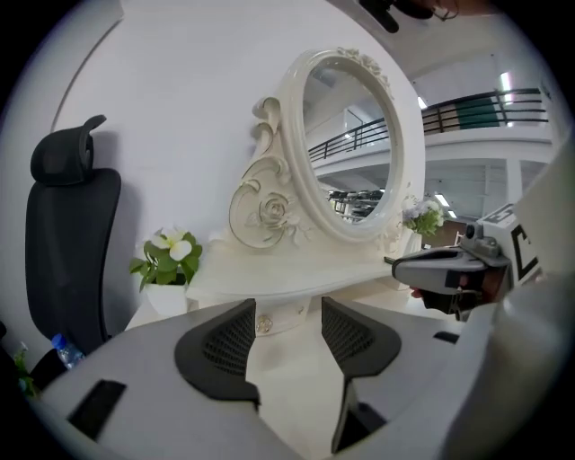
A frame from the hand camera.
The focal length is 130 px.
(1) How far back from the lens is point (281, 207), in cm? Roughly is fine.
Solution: 26 cm
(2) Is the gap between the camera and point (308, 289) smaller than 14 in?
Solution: yes
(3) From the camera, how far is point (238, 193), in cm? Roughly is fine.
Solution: 24 cm
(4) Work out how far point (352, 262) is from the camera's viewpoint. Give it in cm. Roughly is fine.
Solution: 38 cm
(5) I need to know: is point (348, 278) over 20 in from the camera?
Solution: no
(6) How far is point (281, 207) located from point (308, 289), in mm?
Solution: 154 mm
